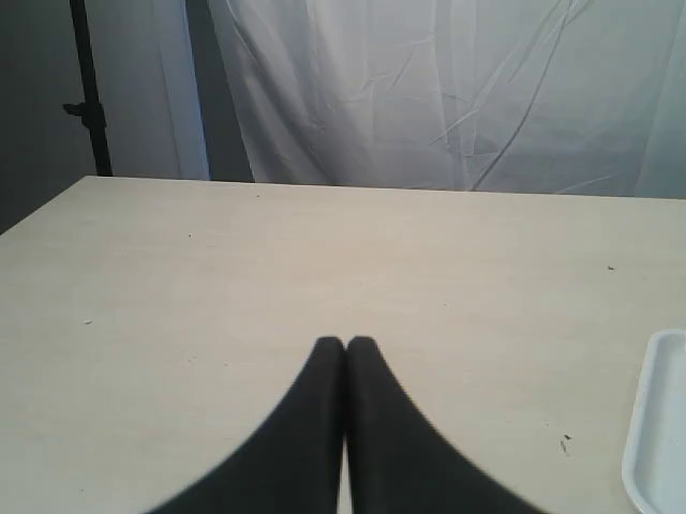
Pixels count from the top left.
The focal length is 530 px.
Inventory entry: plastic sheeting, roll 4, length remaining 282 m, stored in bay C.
the depth at the point at (215, 369) in centimetres? Digits only.
38.5
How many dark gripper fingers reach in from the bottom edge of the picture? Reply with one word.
Two
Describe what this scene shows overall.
A pale, mostly bare tabletop fills the view, with a few small dark specks on it and part of a white tray at the right edge. Dark gripper fingers point in from the bottom. Behind the table hang wrinkled, translucent sheets, and a black pole stands at the upper left.
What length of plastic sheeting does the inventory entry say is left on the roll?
The entry says 282 m of plastic sheeting is left.
If I drew a straight line from the dark stand seen at (88, 96) to the tray seen at (659, 428), how long would it be in centimetres? Digits only.
80.5
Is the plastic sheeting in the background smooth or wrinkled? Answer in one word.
Wrinkled
